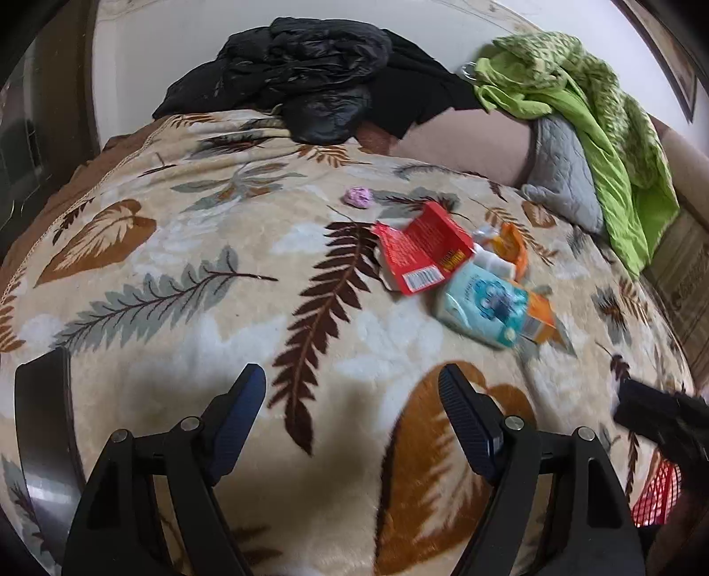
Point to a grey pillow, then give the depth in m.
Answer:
(563, 177), 0.462 m

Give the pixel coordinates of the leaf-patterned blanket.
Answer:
(186,283)

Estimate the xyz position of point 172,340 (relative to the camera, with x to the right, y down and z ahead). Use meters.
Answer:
(-0.123, 0.030, 0.155)

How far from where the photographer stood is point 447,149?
541mm

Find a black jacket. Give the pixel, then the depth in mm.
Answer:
(306, 84), 391 mm

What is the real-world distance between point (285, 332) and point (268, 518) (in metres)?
0.120

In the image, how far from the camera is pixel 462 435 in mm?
84

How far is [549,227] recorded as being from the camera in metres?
0.441

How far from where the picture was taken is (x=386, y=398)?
0.537 ft

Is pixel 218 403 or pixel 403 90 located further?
pixel 403 90

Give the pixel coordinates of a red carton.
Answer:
(422, 252)

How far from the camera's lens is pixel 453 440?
14.8 cm

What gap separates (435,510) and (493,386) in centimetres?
10.7

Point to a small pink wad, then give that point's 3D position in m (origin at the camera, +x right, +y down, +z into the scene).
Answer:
(358,196), at (0.006, -0.118, 0.308)

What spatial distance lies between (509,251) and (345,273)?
0.519 feet

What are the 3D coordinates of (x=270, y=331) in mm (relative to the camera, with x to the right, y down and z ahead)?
(-56, 24, 178)

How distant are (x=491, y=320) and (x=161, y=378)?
24.4 centimetres

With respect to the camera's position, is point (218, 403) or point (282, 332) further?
point (282, 332)

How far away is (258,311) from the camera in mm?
185

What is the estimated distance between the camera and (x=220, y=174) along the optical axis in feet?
1.045

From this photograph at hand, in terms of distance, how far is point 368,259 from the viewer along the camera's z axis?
0.829 ft

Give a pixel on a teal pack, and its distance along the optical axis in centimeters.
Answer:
(480, 307), 20.4 centimeters

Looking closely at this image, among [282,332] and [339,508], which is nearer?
[339,508]
